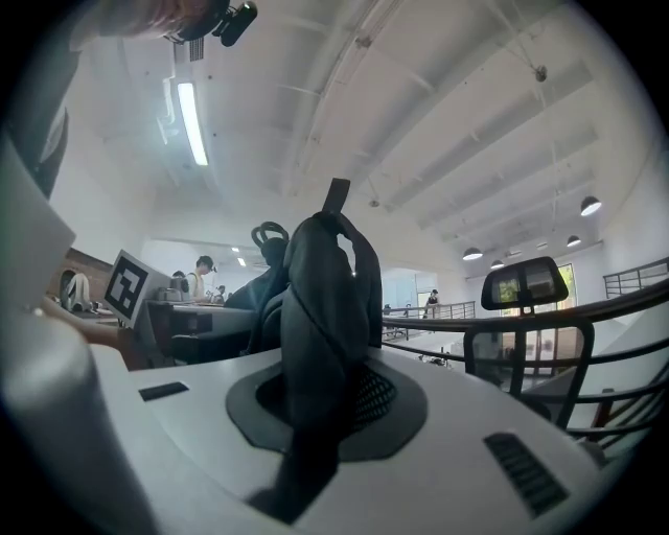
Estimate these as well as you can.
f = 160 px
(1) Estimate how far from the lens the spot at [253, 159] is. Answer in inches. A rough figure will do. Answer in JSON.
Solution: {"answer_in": 89}
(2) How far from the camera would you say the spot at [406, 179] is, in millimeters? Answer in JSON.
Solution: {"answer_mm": 3042}
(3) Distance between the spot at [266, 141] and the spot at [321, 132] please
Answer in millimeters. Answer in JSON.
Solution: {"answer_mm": 900}
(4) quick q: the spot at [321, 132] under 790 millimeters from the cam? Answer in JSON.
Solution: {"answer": false}
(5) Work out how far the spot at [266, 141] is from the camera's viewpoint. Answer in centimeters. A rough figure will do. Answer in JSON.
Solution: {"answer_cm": 199}
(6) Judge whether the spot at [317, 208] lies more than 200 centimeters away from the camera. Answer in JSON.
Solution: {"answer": true}
